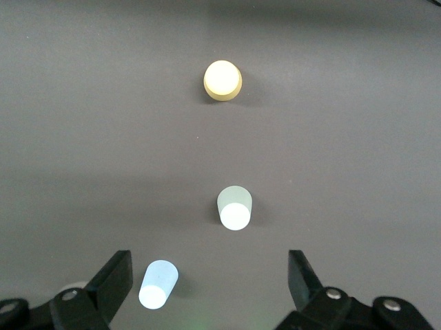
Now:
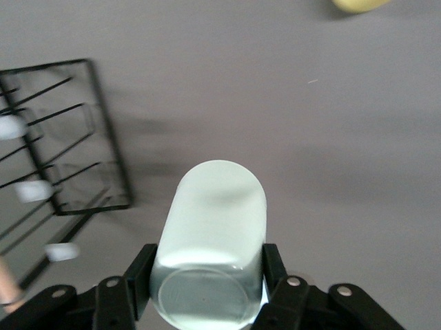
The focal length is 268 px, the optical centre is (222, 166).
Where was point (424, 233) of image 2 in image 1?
[283, 249]
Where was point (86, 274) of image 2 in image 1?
[34, 271]
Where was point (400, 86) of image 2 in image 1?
[251, 146]
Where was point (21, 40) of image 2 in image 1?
[21, 100]
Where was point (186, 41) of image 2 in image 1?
[121, 109]
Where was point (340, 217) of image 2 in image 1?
[223, 233]
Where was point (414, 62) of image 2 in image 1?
[257, 132]
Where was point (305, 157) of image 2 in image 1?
[196, 187]
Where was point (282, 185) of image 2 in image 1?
[182, 205]
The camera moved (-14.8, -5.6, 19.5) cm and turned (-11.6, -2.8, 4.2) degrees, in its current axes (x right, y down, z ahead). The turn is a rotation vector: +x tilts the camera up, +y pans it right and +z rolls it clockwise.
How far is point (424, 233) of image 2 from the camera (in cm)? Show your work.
Match in image 1: (283, 249)
Lens distortion: small
With the camera's turn undone = (283, 249) rotated by (11.6, 2.8, -4.2) degrees = (298, 188)
Parallax in x = 298 - 424 = -126 px
Pixels from centre = 298 - 222 = 76 px
Depth = (focal length · move right - pixels from centre · move ahead) / parallax = (268 · (-14.8) - 76 · 19.5) / (-126) = (-3966.4 - 1482) / (-126) = -5448.4 / (-126) = 43.2 cm
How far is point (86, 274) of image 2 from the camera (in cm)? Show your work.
Match in image 1: (34, 271)
Lens distortion: small
With the camera's turn undone = (34, 271) rotated by (11.6, 2.8, -4.2) degrees = (69, 222)
Parallax in y = 222 - 274 = -52 px
Pixels from centre = 222 - 166 = 56 px
Depth = (focal length · move down - pixels from centre · move ahead) / parallax = (268 · (-5.6) - 56 · 19.5) / (-52) = (-1500.8 - 1092) / (-52) = -2592.8 / (-52) = 49.9 cm
